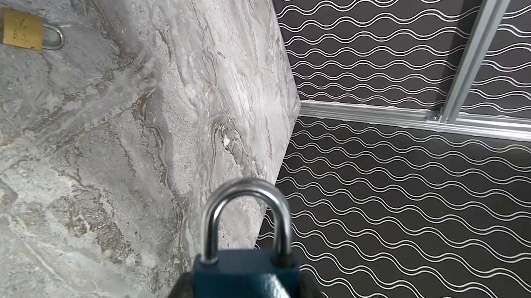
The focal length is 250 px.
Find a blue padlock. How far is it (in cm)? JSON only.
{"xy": [245, 283], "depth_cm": 8.0}
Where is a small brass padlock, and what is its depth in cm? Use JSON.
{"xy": [22, 27], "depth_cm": 19.3}
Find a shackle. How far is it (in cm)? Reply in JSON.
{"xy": [240, 186], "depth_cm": 9.0}
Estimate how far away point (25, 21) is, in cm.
19.5
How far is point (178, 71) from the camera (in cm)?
34.8
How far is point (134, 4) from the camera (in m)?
0.28
